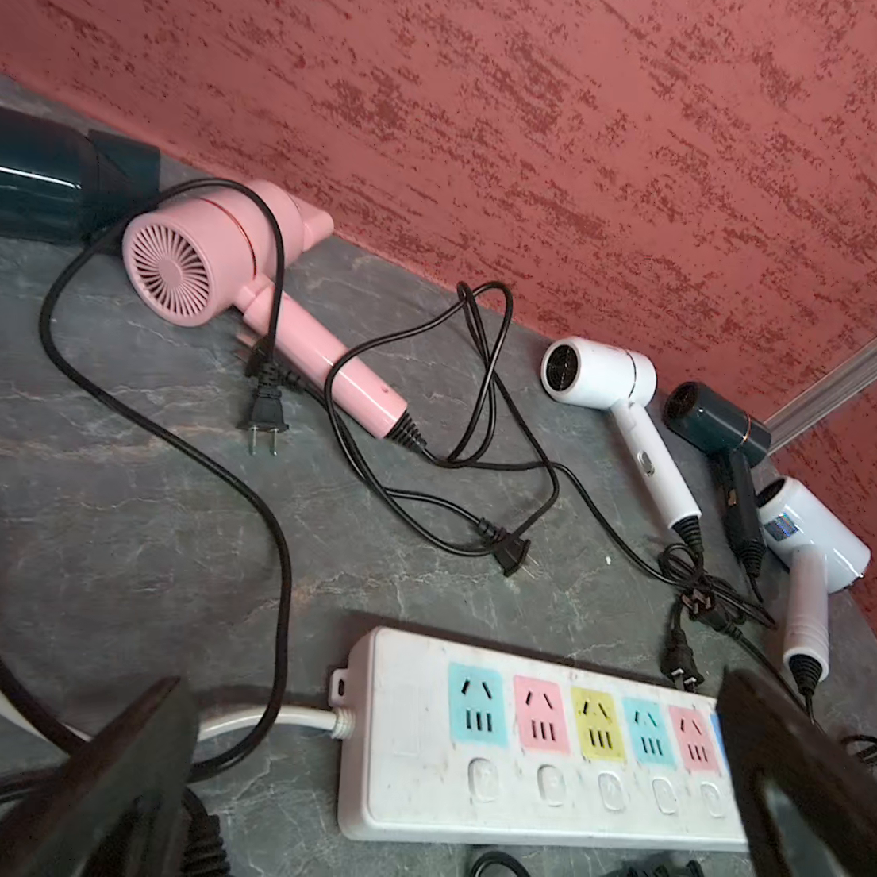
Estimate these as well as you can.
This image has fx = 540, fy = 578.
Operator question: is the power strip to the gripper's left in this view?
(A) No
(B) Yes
(A) No
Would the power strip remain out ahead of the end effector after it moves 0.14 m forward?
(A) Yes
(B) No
(B) No
